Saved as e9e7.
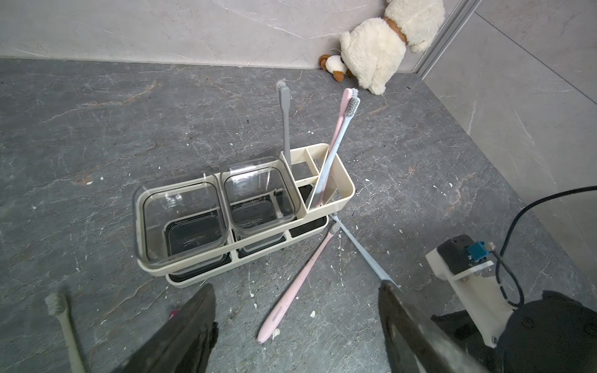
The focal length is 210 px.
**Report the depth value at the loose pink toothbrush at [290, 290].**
28.1 centimetres

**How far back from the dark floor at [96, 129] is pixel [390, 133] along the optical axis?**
16.6 centimetres

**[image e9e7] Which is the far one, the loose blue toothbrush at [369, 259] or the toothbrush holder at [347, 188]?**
the loose blue toothbrush

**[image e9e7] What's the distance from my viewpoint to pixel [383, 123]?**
52.3 centimetres

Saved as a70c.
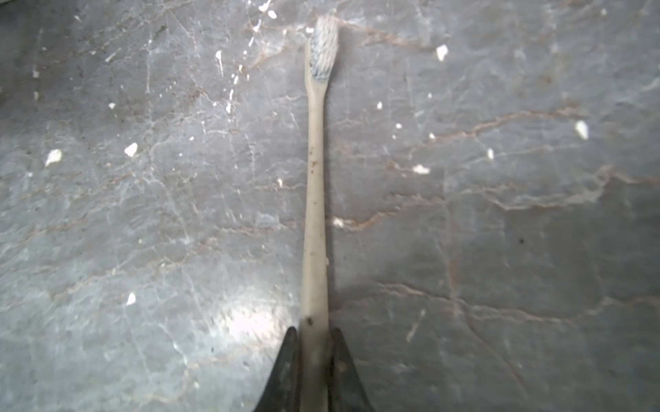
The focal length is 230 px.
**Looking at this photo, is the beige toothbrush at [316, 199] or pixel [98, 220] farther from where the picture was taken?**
pixel [98, 220]

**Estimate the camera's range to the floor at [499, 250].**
8.9 centimetres

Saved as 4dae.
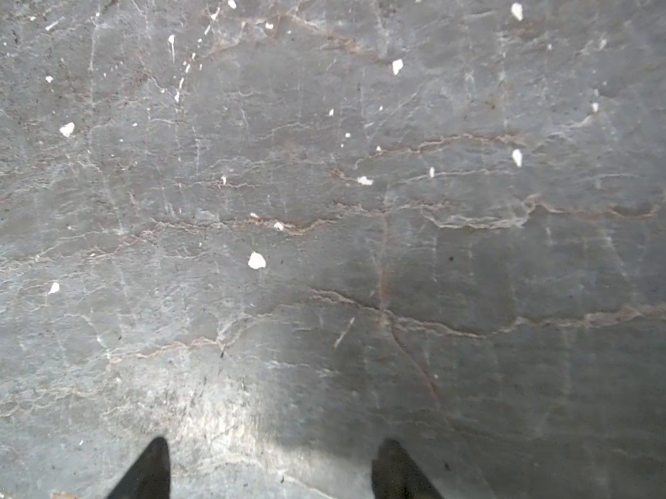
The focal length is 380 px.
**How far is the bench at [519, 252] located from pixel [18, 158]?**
23.0 centimetres

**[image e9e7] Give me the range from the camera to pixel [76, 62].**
40.1 centimetres

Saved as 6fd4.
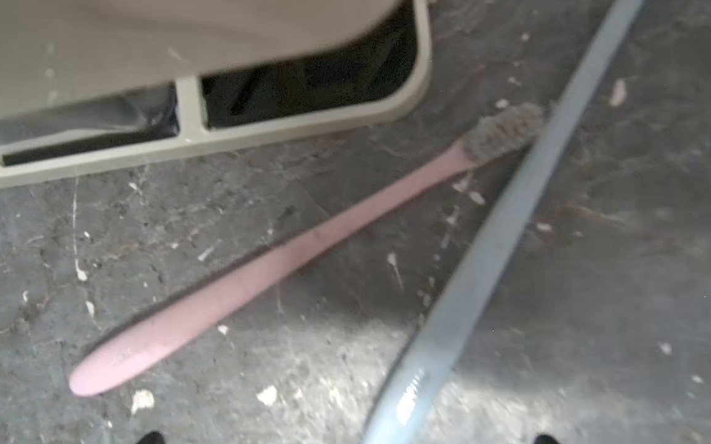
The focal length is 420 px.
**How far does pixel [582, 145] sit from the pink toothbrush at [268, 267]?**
10.5 centimetres

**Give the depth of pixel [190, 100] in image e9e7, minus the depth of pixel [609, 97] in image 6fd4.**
29.9 centimetres

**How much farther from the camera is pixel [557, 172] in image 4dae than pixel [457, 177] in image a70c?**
6.7 centimetres

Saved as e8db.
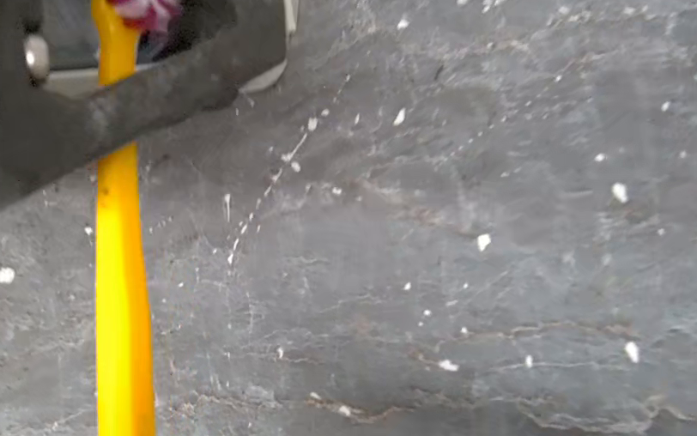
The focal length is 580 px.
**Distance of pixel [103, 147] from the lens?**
8.4 centimetres

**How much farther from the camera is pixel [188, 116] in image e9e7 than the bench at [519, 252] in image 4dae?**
23.9 centimetres

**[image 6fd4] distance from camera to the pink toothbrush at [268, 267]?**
14.3 centimetres

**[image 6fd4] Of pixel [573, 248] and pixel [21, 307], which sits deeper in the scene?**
pixel [21, 307]

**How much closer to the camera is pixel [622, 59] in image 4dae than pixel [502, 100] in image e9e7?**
39.5 centimetres

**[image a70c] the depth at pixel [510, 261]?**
8.8 centimetres

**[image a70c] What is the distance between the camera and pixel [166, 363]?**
11.1 centimetres

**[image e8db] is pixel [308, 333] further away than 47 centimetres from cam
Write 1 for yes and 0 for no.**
0

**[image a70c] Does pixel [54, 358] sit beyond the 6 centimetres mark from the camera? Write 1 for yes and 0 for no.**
1

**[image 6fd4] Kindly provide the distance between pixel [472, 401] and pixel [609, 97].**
9.6 centimetres

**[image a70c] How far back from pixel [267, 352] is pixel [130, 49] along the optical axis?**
2.3 centimetres

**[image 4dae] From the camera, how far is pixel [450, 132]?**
16.2 centimetres

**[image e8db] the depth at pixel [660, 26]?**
27.3 centimetres

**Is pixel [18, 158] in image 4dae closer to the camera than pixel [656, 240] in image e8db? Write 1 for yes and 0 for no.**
1

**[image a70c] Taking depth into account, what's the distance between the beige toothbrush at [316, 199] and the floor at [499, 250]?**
7.4 centimetres

